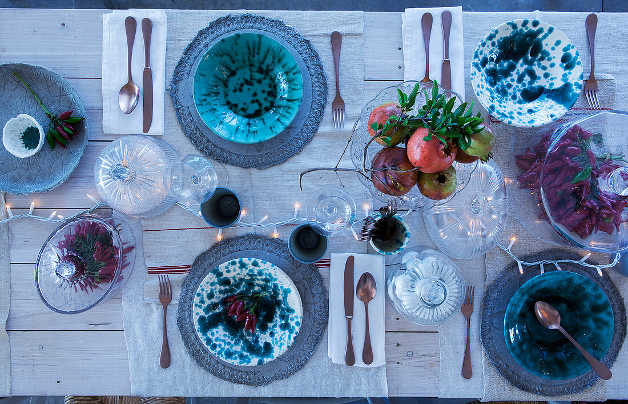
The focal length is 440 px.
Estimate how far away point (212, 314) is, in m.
0.913
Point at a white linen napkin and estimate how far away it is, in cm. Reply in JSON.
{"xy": [121, 75], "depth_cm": 94.8}
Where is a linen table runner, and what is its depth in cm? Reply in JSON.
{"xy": [257, 202], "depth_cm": 94.8}
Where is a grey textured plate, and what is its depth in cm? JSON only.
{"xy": [284, 138], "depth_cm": 93.8}
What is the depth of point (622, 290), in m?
0.944
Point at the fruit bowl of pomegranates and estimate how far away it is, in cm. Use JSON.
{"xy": [418, 144], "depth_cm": 62.1}
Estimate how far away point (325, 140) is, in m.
0.947
